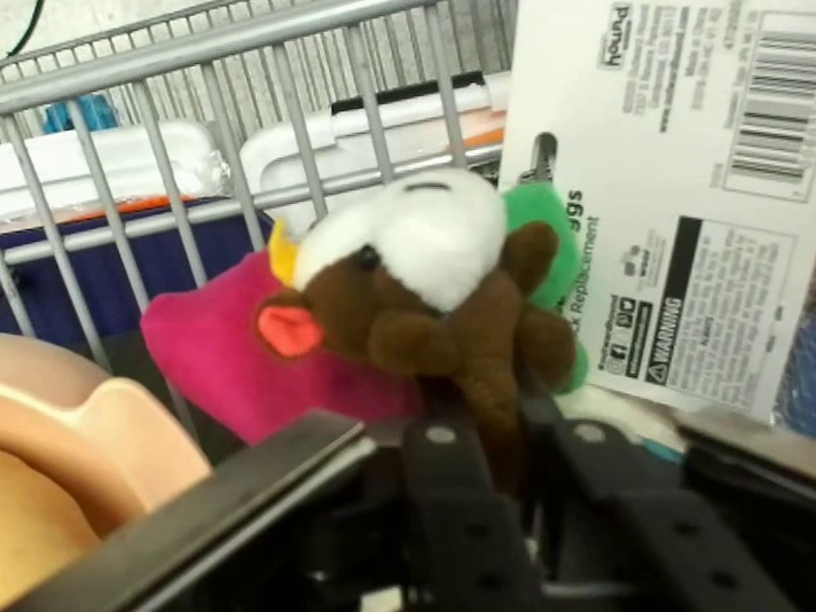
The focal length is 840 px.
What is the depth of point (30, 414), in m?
0.234
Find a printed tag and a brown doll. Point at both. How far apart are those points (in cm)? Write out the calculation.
Printed tag: pixel (687, 84), depth ≈ 19.0 cm
Brown doll: pixel (406, 276), depth ≈ 16.7 cm
Difference in the image plane ≈ 7.9 cm
Depth difference = 19.0 − 16.7 = 2.3 cm
Total distance = √(difference in the image plane² + depth difference²) = √(7.9² + 2.3²) = 8.2 cm
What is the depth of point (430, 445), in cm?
12.4
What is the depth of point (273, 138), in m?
0.669
